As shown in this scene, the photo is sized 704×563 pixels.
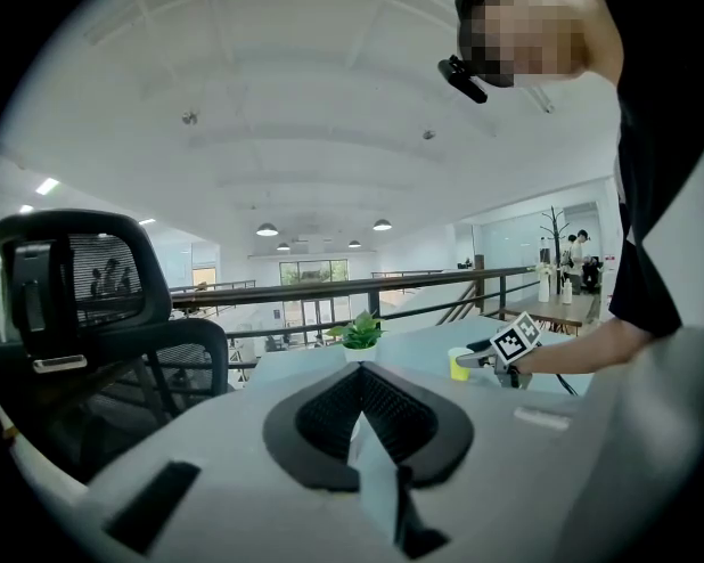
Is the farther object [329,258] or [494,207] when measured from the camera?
[329,258]

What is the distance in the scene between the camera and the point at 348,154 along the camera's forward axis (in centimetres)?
328.0

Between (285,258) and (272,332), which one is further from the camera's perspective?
(285,258)

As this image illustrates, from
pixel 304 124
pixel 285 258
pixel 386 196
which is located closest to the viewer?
pixel 304 124

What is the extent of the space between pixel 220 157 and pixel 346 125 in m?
2.69

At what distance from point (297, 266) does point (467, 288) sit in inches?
208.75

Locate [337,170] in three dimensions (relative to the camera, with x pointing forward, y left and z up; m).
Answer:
(3.848, 0.367, 2.763)

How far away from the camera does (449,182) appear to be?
3.60 m

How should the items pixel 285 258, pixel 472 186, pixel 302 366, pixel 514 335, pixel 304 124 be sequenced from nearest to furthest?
pixel 514 335
pixel 302 366
pixel 304 124
pixel 472 186
pixel 285 258

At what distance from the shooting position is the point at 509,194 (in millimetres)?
2338

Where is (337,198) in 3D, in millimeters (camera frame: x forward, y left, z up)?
(5097, 455, 2594)

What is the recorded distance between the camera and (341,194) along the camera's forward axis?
4838 mm

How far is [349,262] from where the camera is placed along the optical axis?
636.6 centimetres

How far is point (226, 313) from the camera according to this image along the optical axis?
441.9cm

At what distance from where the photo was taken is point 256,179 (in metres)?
3.73

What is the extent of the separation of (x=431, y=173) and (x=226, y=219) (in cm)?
591.3

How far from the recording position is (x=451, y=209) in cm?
374.5

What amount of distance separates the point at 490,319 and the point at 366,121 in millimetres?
3492

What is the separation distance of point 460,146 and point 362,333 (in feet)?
14.79

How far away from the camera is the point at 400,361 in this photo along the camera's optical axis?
0.57 meters

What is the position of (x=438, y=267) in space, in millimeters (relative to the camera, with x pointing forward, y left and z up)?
(4558, -2432, 404)

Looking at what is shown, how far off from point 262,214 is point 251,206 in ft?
2.59

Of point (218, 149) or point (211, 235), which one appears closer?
point (218, 149)
